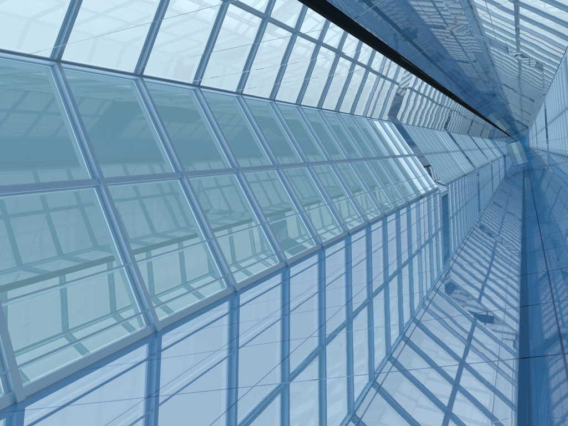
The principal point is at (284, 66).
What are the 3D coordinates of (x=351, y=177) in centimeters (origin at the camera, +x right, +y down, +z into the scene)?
(478, 784, 3332)

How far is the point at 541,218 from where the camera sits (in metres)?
7.23

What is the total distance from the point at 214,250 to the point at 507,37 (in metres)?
9.67

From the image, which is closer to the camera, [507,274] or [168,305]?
[507,274]

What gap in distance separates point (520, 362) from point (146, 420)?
246cm

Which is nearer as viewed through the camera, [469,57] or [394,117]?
[469,57]

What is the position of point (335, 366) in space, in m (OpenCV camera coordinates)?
(0.36, 2.09, 3.28)

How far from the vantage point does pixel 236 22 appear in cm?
675

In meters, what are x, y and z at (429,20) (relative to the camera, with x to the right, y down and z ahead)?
(2.74, -0.87, 8.87)

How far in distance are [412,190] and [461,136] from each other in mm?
38889

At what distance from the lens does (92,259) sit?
48704mm

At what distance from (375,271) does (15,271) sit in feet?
187

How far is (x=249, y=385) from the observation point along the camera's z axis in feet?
11.0

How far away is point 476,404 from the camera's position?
228 cm

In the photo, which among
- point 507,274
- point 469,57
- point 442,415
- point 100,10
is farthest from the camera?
point 469,57

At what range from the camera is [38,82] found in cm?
5509

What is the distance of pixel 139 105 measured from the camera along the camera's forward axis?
50.1 metres

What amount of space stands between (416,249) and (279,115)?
7995mm

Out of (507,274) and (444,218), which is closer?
(507,274)

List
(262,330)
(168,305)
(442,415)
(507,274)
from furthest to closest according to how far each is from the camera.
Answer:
1. (168,305)
2. (262,330)
3. (507,274)
4. (442,415)

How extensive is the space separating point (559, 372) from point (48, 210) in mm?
58021

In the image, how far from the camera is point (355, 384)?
2.88m

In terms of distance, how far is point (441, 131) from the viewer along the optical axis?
4085 centimetres
